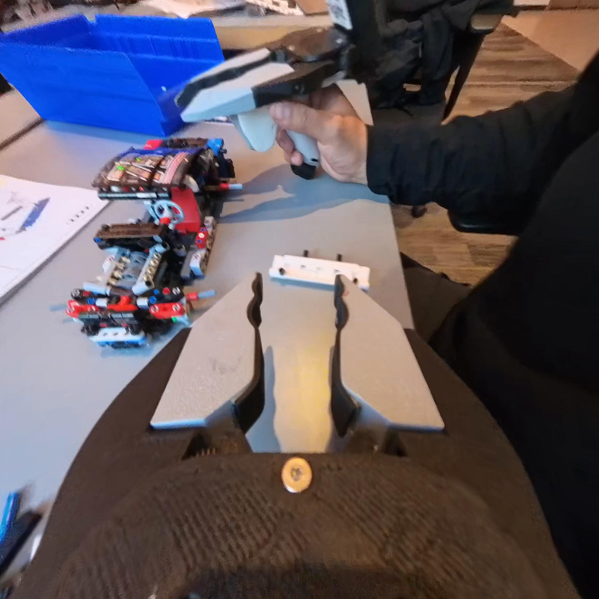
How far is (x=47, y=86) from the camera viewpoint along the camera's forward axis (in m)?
0.392

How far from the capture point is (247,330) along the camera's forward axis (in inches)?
3.62

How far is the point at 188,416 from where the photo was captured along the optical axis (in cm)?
6.4

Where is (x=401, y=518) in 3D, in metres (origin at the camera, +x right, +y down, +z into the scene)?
(0.018, 0.039, 0.044)

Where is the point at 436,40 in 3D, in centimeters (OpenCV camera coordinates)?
(44.8, -84.9, 82.2)

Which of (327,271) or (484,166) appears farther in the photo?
(484,166)

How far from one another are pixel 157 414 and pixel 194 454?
1.5 cm

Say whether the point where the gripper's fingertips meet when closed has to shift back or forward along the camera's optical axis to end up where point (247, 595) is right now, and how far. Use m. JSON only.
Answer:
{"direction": "back", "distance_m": 0.115}

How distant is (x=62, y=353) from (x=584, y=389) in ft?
1.125

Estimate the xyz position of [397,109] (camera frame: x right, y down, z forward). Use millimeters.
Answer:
(364, -707, 935)

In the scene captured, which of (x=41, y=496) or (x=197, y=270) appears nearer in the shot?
(x=41, y=496)

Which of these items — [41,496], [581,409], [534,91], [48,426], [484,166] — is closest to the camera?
[581,409]

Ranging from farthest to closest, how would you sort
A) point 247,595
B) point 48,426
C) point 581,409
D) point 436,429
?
point 48,426 → point 581,409 → point 436,429 → point 247,595

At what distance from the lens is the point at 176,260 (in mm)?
235

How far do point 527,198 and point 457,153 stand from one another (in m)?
0.092

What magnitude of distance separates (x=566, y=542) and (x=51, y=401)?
323 mm

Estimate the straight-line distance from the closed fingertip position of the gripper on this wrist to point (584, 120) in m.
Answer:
0.290

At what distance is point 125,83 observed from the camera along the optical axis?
1.137ft

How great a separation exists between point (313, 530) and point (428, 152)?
0.329 m

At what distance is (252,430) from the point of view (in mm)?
166

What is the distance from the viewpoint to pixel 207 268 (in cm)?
24.6

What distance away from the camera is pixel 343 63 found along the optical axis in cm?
22.2

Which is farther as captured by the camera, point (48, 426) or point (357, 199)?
point (357, 199)

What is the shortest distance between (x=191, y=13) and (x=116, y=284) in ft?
2.070

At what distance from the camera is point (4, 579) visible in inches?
5.06

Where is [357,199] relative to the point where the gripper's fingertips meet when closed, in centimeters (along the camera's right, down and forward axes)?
(7.1, -10.5, 15.1)

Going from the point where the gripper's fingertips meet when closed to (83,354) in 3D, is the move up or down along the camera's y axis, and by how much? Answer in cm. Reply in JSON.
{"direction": "down", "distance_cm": 5.8}
